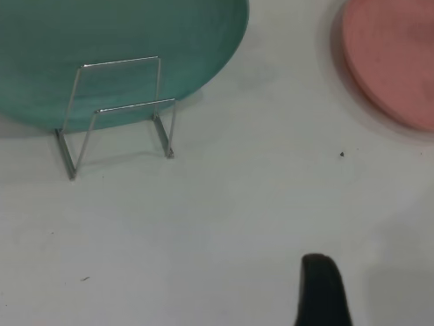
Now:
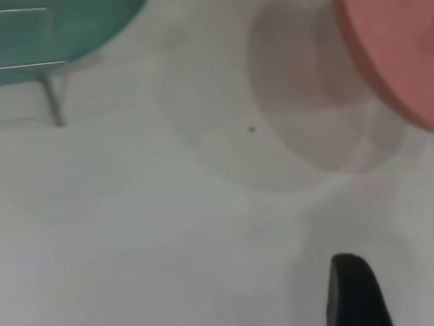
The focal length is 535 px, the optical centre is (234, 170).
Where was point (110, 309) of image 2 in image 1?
[217, 318]
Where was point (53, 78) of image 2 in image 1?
[163, 116]
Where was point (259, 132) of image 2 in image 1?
[348, 157]
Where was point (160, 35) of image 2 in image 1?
[254, 74]
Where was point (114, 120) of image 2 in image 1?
[215, 150]
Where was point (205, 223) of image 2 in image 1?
[300, 241]
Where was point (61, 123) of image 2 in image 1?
[173, 156]
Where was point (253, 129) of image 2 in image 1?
[343, 154]
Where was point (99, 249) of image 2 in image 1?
[205, 263]
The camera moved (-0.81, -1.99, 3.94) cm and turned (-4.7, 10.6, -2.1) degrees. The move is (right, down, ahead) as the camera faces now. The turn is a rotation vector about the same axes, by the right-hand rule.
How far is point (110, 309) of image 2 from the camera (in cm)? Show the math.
In image 1: (217, 318)
Lens distortion: small
With the camera's turn undone = (217, 318) rotated by (4.7, -10.6, 2.1) degrees = (113, 272)
Parallax in y = 272 − 309 = -37 px
Pixels from centre = 272 − 170 = 102 px
Depth = (focal length × move down − pixels from centre × move ahead) ÷ parallax = (535 × (-1.99) − 102 × 3.94) ÷ (-37) = (-1064.65 − 401.88) ÷ (-37) = -1466.53 ÷ (-37) = 39.6 cm
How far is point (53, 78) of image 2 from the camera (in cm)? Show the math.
In image 1: (163, 116)
Lens distortion: small
With the camera's turn undone = (163, 116) rotated by (4.7, -10.6, 2.1) degrees = (60, 63)
Parallax in y = 63 − 78 = -15 px
Pixels from centre = 63 − 170 = -107 px
Depth = (focal length × move down − pixels from centre × move ahead) ÷ parallax = (535 × (-1.99) − (-107) × 3.94) ÷ (-15) = (-1064.65 − (-421.58)) ÷ (-15) = -643.07 ÷ (-15) = 42.9 cm
